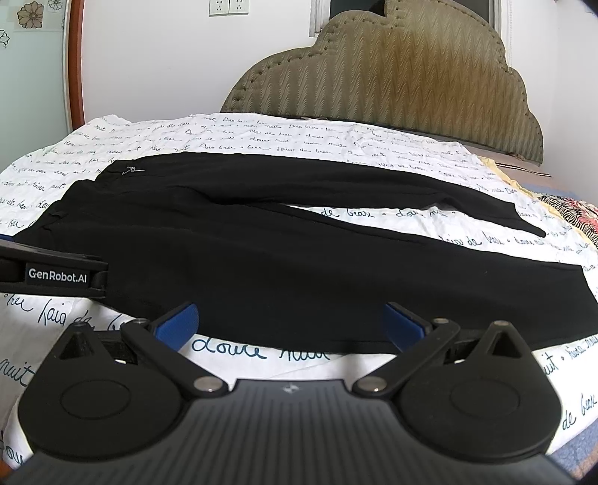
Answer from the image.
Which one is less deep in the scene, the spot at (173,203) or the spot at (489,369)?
spot at (489,369)
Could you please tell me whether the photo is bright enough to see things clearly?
Yes, the photo is brightly lit and the main items are easy to see.
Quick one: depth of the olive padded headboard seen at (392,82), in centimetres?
106.2
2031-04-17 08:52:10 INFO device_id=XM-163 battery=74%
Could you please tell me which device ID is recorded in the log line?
The device ID in the log line is XM-163.
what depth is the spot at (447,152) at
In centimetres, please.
72.7
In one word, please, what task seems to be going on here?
Folding
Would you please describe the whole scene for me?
A black piece of clothing with long sleeves or legs is spread out on a bed covered with a white sheet printed with handwriting-style text. A padded, curved headboard stands behind it against a pale wall. In the foreground is a black gripper with blue pads, and a black part labelled "GenRobot.AI" reaches in from the left.
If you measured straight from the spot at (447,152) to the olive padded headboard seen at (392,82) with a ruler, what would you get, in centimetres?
56.6
